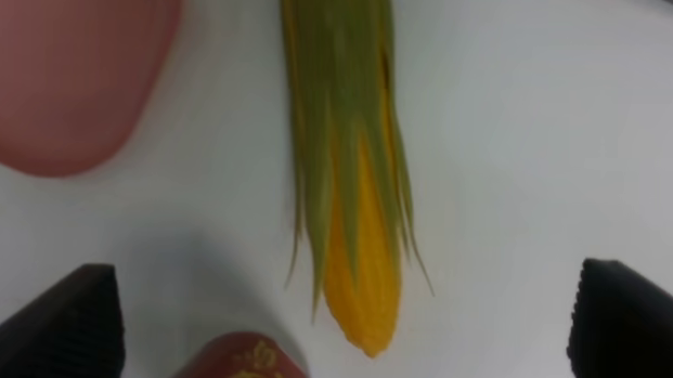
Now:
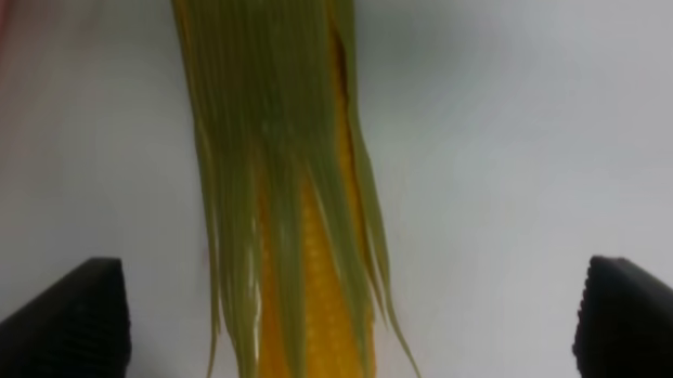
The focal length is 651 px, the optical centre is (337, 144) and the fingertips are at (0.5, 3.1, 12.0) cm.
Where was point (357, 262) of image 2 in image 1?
[391, 198]
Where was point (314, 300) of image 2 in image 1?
[364, 218]
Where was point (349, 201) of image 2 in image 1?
[386, 158]
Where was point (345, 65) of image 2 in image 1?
[387, 70]
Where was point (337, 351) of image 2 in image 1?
[377, 255]
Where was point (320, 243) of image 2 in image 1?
[369, 179]
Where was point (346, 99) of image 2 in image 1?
[387, 91]
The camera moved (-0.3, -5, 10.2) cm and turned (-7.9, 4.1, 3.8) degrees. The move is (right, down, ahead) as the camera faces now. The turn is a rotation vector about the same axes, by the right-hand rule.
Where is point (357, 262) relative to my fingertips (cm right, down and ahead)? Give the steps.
In image 1: (391, 198)
Lens distortion: small
Corrected for the turn = (391, 198) rotated by (7.9, -4.1, -3.8) degrees = (345, 106)
Parallax in y = 106 − 262 = -156 px
Pixels from centre = 106 − 144 = -38 px
Depth = (focal length × move down − pixels from centre × move ahead) / parallax = (651 × (-5) − (-38) × 10.2) / (-156) = (-3255 − (-387.6)) / (-156) = -2867.4 / (-156) = 18.4 cm
Right of the camera = (x − centre x) × depth / focal length = (357 − 337) × 18.4 / 651 = 0.6 cm
Down from the camera = (y − centre y) × depth / focal length = (262 − 144) × 18.4 / 651 = 3.3 cm
Offset = (right, down, depth) − fingertips = (0.6, 3.3, 18.4) − (0.5, 3.1, 12.0) = (0.1, 0.2, 6.4) cm
Between the fingers? no
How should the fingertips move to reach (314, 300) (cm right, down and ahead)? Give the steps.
In image 1: (364, 218)
Lens distortion: small
Corrected for the turn = (364, 218) rotated by (7.9, -4.1, -3.8) degrees = (319, 128)
Parallax in y = 128 − 300 = -172 px
Pixels from centre = 128 − 144 = -16 px
Depth = (focal length × move down − pixels from centre × move ahead) / parallax = (651 × (-5) − (-16) × 10.2) / (-172) = (-3255 − (-163.2)) / (-172) = -3091.8 / (-172) = 18.0 cm
Right of the camera = (x − centre x) × depth / focal length = (314 − 337) × 18.0 / 651 = -0.6 cm
Down from the camera = (y − centre y) × depth / focal length = (300 − 144) × 18.0 / 651 = 4.3 cm
Offset = (right, down, depth) − fingertips = (-0.6, 4.3, 18.0) − (0.5, 3.1, 12.0) = (-1.1, 1.2, 6.0) cm
Between the fingers? no
